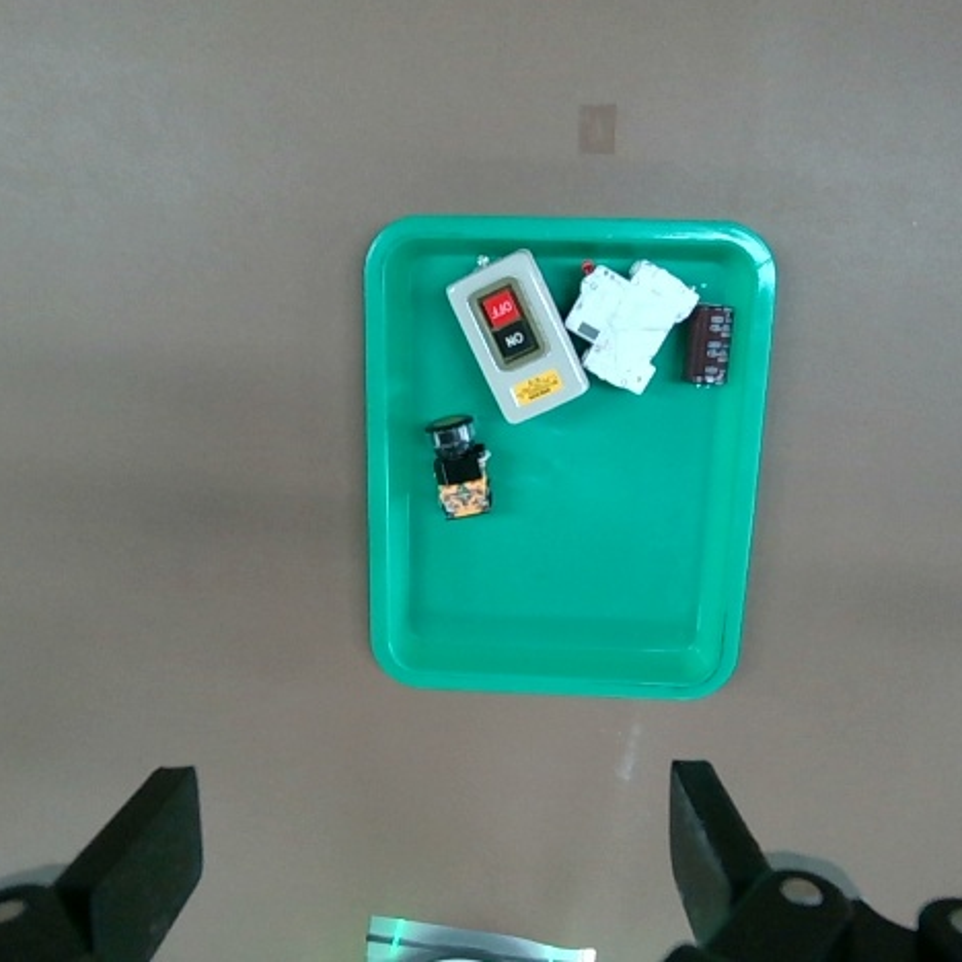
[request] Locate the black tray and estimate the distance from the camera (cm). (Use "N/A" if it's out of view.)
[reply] N/A
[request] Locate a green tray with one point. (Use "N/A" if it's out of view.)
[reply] x=564, y=590
